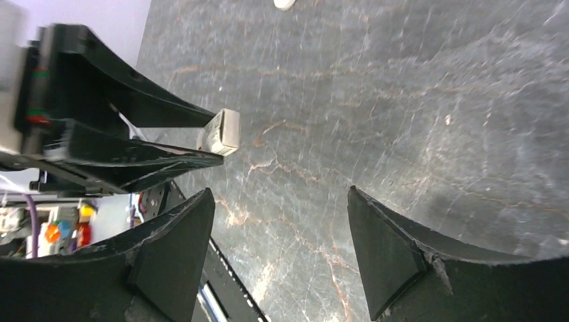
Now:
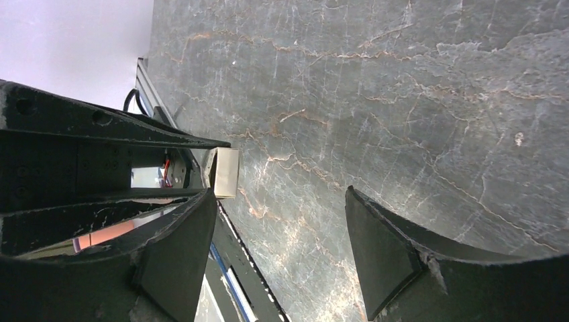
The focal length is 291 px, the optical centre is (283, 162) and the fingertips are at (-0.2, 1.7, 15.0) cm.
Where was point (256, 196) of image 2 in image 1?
[238, 205]
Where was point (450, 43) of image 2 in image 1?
[397, 59]
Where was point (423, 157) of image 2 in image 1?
[383, 144]
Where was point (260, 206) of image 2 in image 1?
[241, 213]
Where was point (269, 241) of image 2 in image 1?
[249, 245]
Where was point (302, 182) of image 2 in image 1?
[282, 182]
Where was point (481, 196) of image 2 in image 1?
[427, 165]
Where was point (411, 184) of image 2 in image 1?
[376, 166]
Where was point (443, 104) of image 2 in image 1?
[395, 102]
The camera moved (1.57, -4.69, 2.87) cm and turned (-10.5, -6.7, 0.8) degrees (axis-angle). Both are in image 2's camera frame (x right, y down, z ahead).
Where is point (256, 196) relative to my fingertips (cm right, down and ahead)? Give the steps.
In image 1: (238, 205)
Lens distortion: small
With the camera's turn undone = (238, 205) rotated by (10.5, 6.7, -0.8) degrees = (273, 151)
Disparity in y = 151 - 196 = -45 px
Pixels from centre = 151 - 162 = -11 px
Depth = (focal length * move down - pixels from centre * move ahead) / disparity = (291 * (-4.69) - (-11) * 2.87) / (-45) = (-1364.79 - (-31.57)) / (-45) = -1333.22 / (-45) = 29.6 cm
Right of the camera = (x - centre x) * depth / focal length = (256 - 283) * 29.6 / 291 = -2.7 cm
Down from the camera = (y - centre y) * depth / focal length = (196 - 162) * 29.6 / 291 = 3.5 cm
Offset = (right, down, depth) - fingertips = (-2.7, 3.5, 29.6) - (-0.2, 1.7, 15.0) = (-2.5, 1.8, 14.6) cm
Between the fingers? no
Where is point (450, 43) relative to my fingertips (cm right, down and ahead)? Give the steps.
In image 1: (397, 59)
Lens distortion: small
With the camera's turn undone = (397, 59) rotated by (10.5, 6.7, -0.8) degrees = (449, -17)
Disparity in y = -17 - 43 = -60 px
Pixels from centre = -17 - 162 = -179 px
Depth = (focal length * move down - pixels from centre * move ahead) / disparity = (291 * (-4.69) - (-179) * 2.87) / (-60) = (-1364.79 - (-513.73)) / (-60) = -851.06 / (-60) = 14.2 cm
Right of the camera = (x - centre x) * depth / focal length = (450 - 283) * 14.2 / 291 = 8.1 cm
Down from the camera = (y - centre y) * depth / focal length = (43 - 162) * 14.2 / 291 = -5.8 cm
Offset = (right, down, depth) - fingertips = (8.1, -5.8, 14.2) - (-0.2, 1.7, 15.0) = (8.3, -7.5, -0.8) cm
Between the fingers? no
